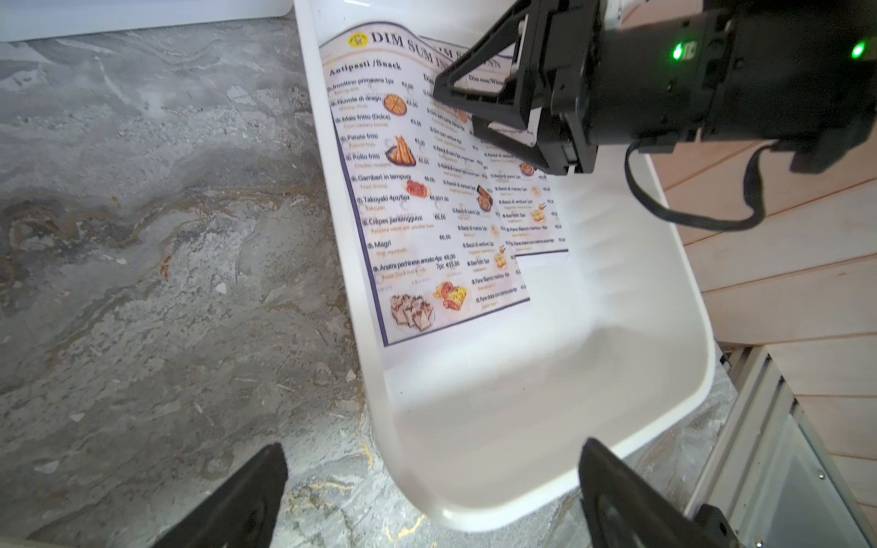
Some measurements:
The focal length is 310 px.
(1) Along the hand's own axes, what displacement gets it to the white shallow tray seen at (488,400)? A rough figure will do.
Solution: right by 0.04 meters, down by 0.07 meters, forward by 0.09 meters
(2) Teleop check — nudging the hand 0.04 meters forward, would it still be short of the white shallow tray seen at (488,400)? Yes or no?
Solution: yes
